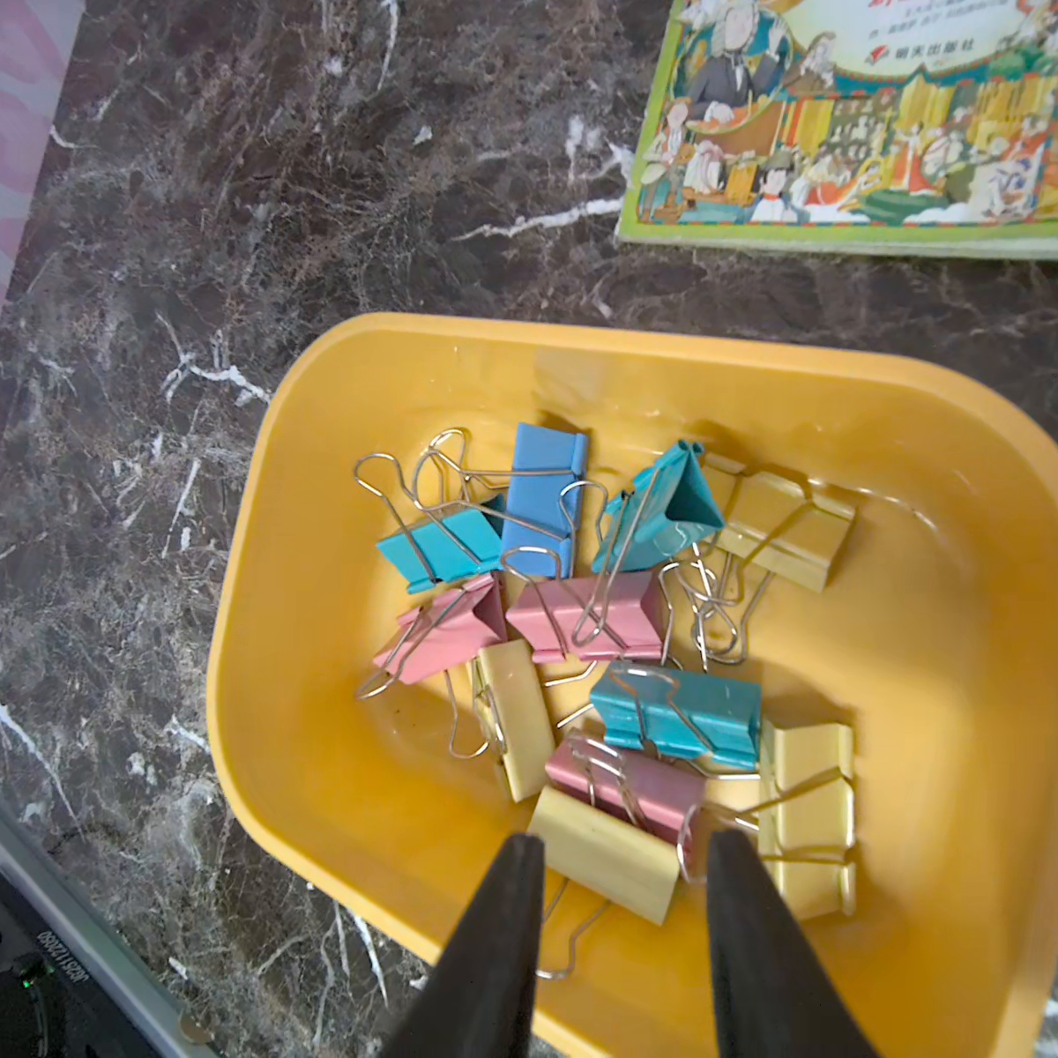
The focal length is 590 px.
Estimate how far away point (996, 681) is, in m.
0.16
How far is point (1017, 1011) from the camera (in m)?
0.11
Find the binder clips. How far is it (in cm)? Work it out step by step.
Pixel: (580, 623)
Opposite edges: (512, 605), (664, 599)
Apparent size = √((664 - 512)² + (605 - 599)²) = 152 px
Actual size ≈ 5.5 cm
Distance = focal length × actual size / apparent size = 590 × 5.5 / 152 = 21.3 cm
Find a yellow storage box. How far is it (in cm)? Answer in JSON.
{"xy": [968, 513], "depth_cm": 16.4}
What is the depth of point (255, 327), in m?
0.32
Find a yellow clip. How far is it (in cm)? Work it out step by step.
Pixel: (602, 870)
Opposite edges: (532, 820), (674, 889)
Apparent size = √((674 - 532)² + (889 - 820)²) = 158 px
Actual size ≈ 5.0 cm
Distance = focal length × actual size / apparent size = 590 × 5.0 / 158 = 18.7 cm
